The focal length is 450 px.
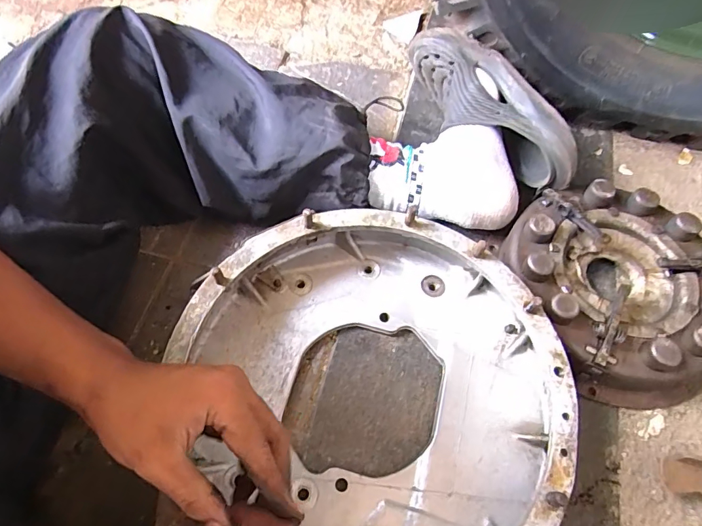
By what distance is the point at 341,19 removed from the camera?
784 mm

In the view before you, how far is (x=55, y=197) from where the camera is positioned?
40.8 centimetres

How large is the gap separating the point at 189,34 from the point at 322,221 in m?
0.28

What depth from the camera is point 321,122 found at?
476 mm

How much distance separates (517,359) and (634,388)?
12.1cm

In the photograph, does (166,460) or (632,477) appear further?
(632,477)

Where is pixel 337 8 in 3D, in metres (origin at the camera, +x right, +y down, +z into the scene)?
(-0.024, -0.451, 0.801)

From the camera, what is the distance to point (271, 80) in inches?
19.66

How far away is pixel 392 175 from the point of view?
50.6 cm

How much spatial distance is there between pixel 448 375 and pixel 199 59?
1.439 ft

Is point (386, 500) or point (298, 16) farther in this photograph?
point (298, 16)

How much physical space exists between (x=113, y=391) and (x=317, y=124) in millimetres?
318

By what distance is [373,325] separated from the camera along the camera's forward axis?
480 mm

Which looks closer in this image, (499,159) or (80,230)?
(80,230)

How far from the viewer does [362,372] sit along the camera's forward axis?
465mm

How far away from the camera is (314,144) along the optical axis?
48.2 cm

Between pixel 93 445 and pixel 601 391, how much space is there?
503mm

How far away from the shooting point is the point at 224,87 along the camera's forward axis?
0.49 meters

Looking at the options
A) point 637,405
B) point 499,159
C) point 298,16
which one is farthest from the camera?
point 298,16

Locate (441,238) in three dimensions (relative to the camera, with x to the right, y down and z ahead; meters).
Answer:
(0.092, -0.025, 0.458)

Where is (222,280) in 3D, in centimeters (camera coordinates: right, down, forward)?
(-12.2, 1.6, 42.8)

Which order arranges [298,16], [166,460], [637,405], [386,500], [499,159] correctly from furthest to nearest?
[298,16] > [499,159] > [637,405] > [386,500] > [166,460]

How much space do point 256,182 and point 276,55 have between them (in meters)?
0.34
